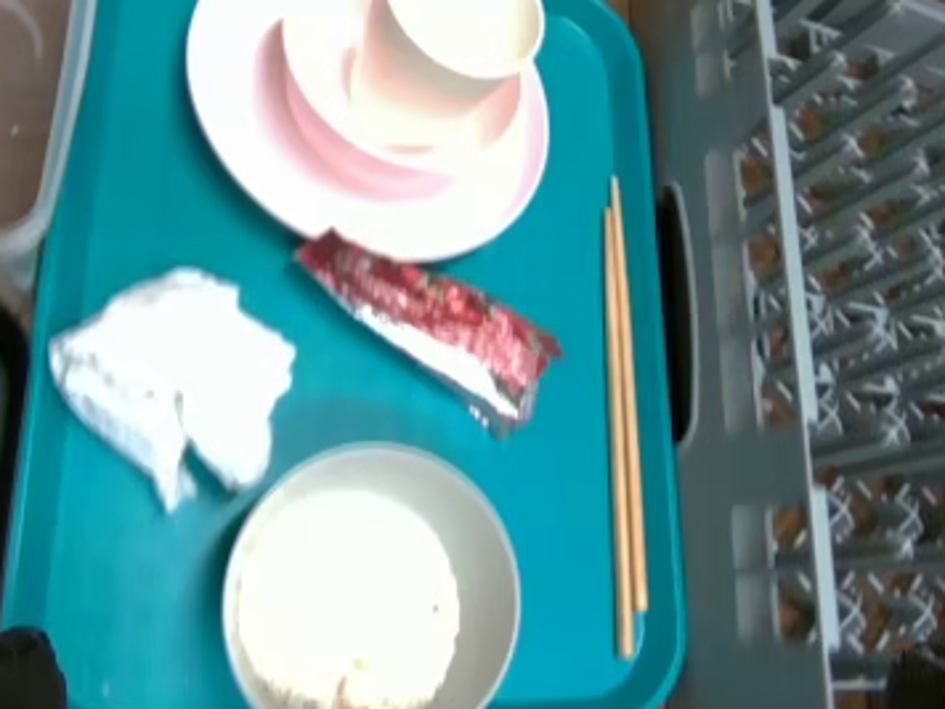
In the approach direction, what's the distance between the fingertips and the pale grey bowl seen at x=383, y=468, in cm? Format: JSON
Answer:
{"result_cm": 23.8}
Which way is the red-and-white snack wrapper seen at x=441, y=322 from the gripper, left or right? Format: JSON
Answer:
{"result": "left"}
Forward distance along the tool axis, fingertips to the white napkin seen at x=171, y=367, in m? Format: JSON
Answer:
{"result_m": 0.221}
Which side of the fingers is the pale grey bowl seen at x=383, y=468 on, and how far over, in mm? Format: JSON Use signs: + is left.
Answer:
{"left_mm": 40}
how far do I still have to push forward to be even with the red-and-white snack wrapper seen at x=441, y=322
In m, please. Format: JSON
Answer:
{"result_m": 0.297}
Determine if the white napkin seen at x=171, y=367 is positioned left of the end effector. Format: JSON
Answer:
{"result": true}
